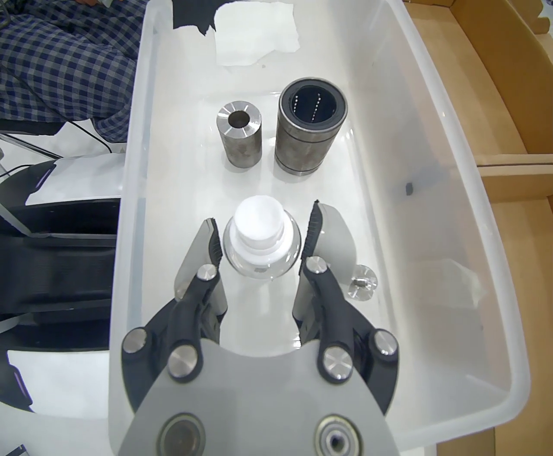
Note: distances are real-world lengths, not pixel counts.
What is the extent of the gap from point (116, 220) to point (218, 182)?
0.440m

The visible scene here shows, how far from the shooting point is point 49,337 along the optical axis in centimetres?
37.4

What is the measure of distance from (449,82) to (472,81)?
39mm

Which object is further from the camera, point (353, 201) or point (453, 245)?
point (353, 201)

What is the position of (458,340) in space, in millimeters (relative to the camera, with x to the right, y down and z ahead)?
(115, 72, 114)

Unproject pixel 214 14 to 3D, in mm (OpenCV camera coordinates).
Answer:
(-44, -167, 156)

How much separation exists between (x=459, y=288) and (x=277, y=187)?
16.0cm

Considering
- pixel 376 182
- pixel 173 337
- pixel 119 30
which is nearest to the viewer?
pixel 173 337

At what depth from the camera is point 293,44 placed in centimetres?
18.5

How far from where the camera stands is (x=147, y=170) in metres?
0.117

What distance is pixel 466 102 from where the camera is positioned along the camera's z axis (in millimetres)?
234

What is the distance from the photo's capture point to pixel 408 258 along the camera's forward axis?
159 millimetres

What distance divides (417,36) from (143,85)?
191mm

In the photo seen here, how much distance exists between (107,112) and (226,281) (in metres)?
0.459

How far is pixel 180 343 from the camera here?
0.205 ft

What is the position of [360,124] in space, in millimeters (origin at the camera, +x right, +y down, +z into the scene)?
(99, -105, 218)

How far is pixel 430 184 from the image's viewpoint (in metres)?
0.132

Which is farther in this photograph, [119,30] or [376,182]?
[119,30]

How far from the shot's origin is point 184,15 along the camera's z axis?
0.154 metres

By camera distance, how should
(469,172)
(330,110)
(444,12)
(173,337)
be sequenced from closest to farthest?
1. (173,337)
2. (469,172)
3. (330,110)
4. (444,12)

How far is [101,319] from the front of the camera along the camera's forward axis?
44.8 cm

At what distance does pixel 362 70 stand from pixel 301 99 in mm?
96

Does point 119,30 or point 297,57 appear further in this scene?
point 119,30
